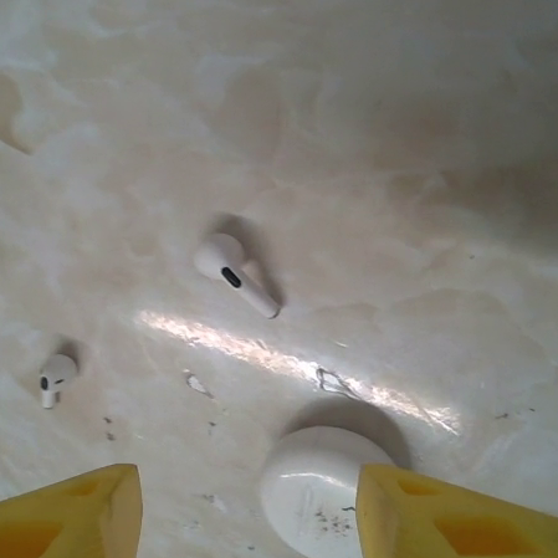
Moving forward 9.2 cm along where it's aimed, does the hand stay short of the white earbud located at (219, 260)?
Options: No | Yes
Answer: No
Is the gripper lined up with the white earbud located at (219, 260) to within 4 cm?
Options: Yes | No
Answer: Yes
